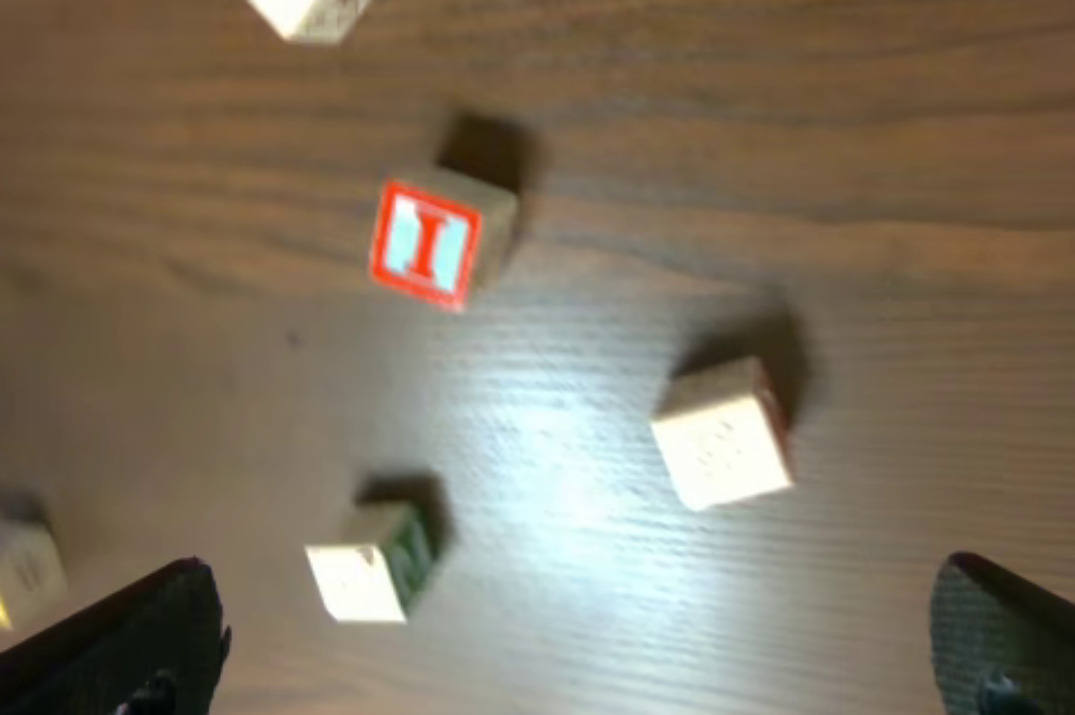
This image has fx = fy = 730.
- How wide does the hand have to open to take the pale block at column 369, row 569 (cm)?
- 4.1 centimetres.
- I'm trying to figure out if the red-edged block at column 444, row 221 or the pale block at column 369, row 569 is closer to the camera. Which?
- The red-edged block.
